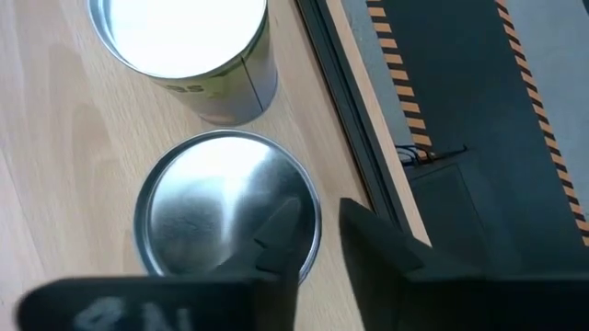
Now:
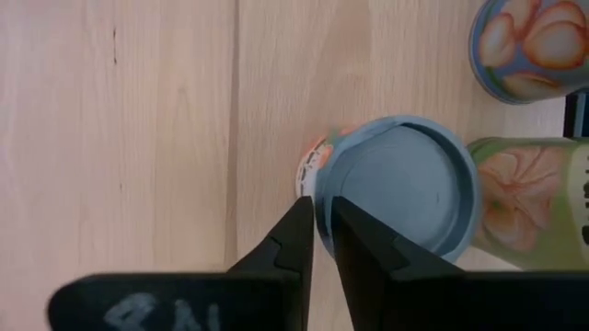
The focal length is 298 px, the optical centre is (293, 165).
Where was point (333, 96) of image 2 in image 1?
[94, 182]
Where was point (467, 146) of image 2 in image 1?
hidden
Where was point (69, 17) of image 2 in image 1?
out of view
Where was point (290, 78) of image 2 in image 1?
[57, 184]
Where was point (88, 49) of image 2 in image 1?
out of view
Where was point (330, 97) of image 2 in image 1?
[92, 184]
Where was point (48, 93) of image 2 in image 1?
out of view
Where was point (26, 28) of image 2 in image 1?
out of view
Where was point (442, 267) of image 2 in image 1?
on the gripper
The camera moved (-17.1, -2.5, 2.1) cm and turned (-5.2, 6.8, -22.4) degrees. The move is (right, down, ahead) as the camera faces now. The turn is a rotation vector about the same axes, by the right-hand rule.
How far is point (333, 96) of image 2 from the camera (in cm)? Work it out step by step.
Match in image 1: (94, 182)
Lens distortion: small
Corrected for the turn = (94, 182) rotated by (5.2, -6.8, 22.4) degrees = (52, 63)
Parallax in x = 52 - 333 = -281 px
Pixels from centre = 52 - 293 = -241 px
Depth = (focal length · move right - pixels from centre · move ahead) / parallax = (298 · (-17.1) - (-241) · 2.1) / (-281) = (-5095.8 - (-506.1)) / (-281) = -4589.7 / (-281) = 16.3 cm
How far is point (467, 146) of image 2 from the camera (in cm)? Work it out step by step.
Match in image 1: hidden, so can't triangulate
Depth ≈ 17.2 cm
